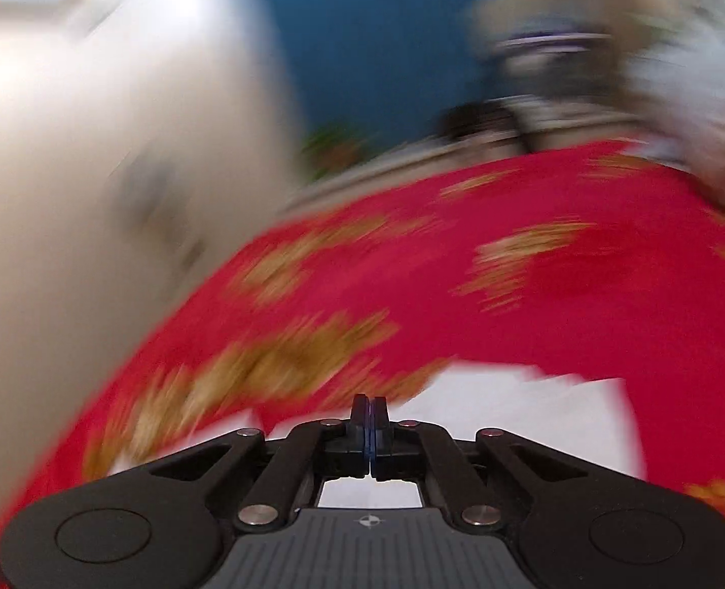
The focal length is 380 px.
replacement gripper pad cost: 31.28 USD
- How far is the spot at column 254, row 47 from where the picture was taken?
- approx. 194.6 centimetres
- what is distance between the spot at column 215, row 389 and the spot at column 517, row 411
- approx. 42.0 centimetres
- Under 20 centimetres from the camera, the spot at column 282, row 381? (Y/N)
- N
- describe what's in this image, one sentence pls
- A blurry wrist-camera view of a dark gripper over a white item on a red and gold cloth, with a pale wall and a blue area behind.
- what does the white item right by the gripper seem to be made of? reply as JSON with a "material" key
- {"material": "fabric or paper"}
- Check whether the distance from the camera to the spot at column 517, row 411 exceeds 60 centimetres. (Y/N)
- N
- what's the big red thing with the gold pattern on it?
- It looks like a red cloth with a gold pattern, spread over a surface.
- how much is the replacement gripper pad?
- 31.28 USD
